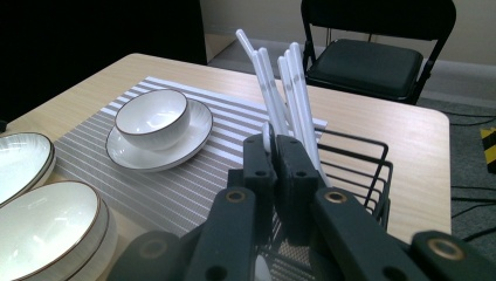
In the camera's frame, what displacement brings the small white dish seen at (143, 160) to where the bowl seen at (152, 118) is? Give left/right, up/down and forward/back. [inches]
right by 0.3 inches, up by 2.8 inches, forward by 0.8 inches
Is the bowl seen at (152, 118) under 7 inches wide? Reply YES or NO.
YES
